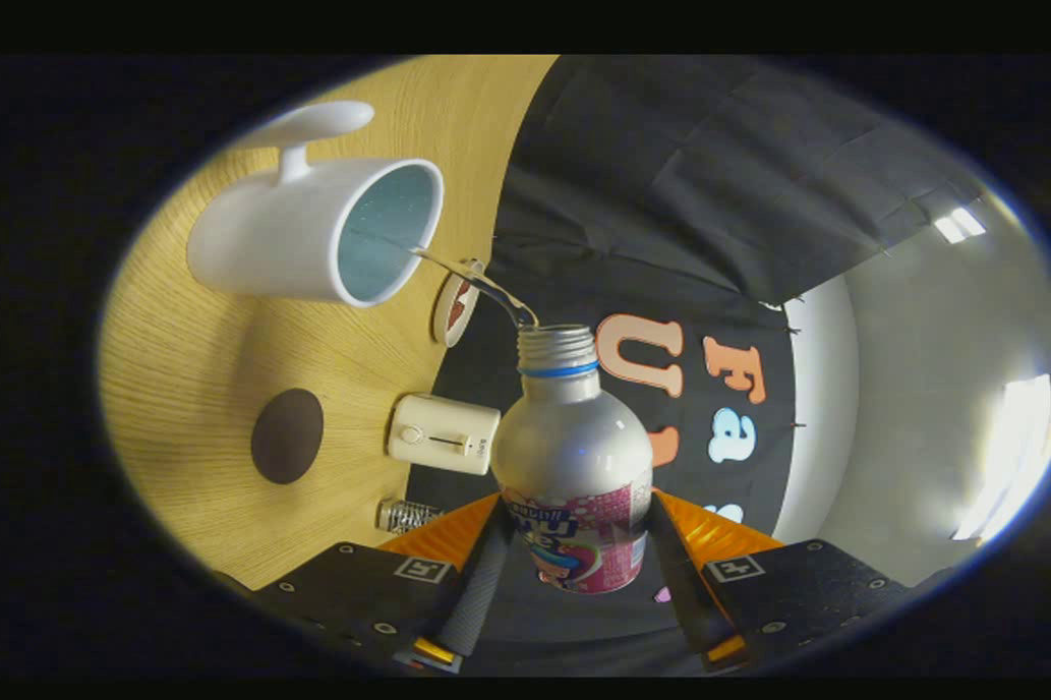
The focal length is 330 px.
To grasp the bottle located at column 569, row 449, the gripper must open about 5.9 centimetres.
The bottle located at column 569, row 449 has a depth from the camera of 10.5 centimetres.
